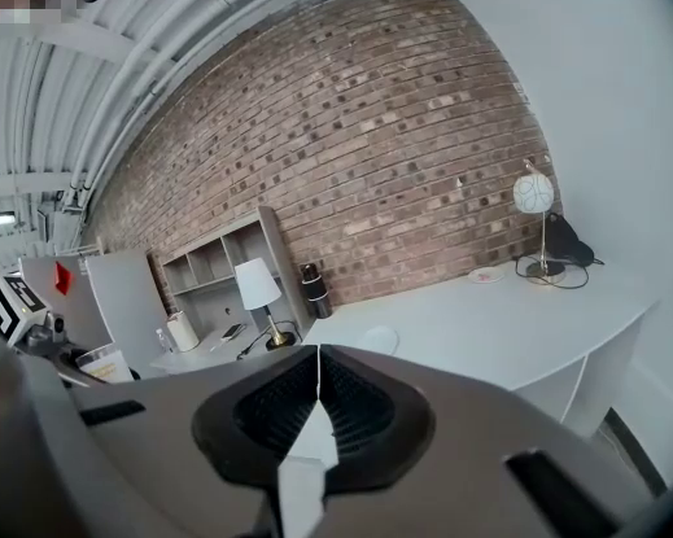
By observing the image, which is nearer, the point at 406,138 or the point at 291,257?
the point at 406,138

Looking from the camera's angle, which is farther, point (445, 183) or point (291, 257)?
point (291, 257)

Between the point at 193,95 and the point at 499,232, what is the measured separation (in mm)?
1942

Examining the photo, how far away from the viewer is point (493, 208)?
0.714 meters

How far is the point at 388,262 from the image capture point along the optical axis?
2.874 feet

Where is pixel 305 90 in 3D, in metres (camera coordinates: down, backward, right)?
(-0.859, -0.720, -0.134)

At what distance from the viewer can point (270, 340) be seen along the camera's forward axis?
814 mm

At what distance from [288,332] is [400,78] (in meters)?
1.243

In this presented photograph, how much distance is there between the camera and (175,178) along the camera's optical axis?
1.005 meters

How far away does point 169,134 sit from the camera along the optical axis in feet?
3.038

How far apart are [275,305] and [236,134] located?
38.58 inches

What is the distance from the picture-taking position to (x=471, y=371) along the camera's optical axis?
0.379 m

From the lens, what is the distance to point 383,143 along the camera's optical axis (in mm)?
737

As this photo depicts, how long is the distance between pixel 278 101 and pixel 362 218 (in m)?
0.738

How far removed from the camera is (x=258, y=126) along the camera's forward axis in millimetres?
813

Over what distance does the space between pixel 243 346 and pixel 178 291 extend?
0.688m

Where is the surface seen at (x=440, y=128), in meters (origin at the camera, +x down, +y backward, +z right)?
(-0.579, -0.669, 0.453)

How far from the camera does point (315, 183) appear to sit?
843 mm

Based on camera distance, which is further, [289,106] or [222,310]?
[222,310]

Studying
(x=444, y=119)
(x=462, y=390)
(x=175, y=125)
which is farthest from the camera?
(x=175, y=125)

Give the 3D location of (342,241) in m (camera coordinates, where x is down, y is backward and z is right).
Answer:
(-0.124, -0.893, 0.031)

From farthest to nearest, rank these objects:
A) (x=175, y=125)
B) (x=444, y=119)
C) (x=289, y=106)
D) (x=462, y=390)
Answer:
(x=175, y=125)
(x=289, y=106)
(x=444, y=119)
(x=462, y=390)

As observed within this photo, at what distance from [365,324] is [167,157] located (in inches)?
65.15
